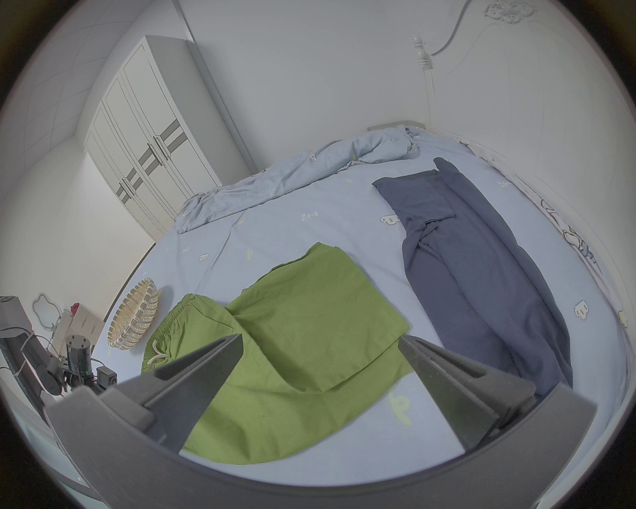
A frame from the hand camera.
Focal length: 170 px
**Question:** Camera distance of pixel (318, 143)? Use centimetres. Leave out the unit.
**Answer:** 137.2

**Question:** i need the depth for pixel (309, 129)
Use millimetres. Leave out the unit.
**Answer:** 1284

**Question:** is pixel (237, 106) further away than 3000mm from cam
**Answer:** nope

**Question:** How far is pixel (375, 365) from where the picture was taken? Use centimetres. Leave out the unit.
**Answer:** 18.1

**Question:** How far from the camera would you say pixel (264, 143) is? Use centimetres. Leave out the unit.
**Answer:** 139.4

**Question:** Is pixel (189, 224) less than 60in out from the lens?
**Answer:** yep

